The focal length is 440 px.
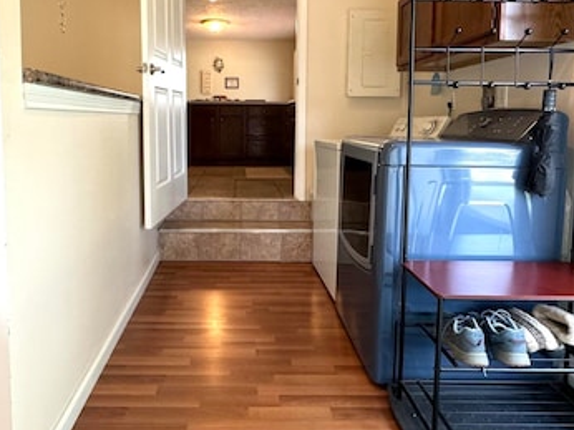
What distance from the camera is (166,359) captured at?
1.91m

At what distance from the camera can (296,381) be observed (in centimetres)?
182

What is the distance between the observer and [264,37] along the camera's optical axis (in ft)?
24.5

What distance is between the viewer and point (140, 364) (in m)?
1.87

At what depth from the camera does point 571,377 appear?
1.82 metres

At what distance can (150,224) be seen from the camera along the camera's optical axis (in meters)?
2.17

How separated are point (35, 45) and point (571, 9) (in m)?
3.20

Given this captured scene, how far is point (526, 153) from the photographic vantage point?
1.64 meters

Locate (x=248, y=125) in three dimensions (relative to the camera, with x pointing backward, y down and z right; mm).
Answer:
(-6083, -1280, -572)

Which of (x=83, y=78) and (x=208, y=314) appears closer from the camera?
(x=208, y=314)

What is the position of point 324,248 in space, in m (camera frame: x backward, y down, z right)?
(-2.68, 0.17, 0.20)

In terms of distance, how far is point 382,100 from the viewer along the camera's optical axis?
331 centimetres

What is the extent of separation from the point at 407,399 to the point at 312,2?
8.43ft

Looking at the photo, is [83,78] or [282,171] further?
[282,171]

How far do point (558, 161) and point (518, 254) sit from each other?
36 cm

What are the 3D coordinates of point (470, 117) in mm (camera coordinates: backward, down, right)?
(-2049, -456, 813)

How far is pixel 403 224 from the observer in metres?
1.63

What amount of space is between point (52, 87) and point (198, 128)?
16.1 feet

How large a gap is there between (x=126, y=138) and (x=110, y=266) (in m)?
0.62

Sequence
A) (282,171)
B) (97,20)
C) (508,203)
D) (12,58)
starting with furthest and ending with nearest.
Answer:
(282,171)
(97,20)
(508,203)
(12,58)

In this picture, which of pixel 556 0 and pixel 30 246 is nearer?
pixel 30 246

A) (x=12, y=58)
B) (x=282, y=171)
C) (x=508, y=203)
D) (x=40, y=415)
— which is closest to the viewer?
(x=12, y=58)

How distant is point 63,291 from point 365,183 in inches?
46.9
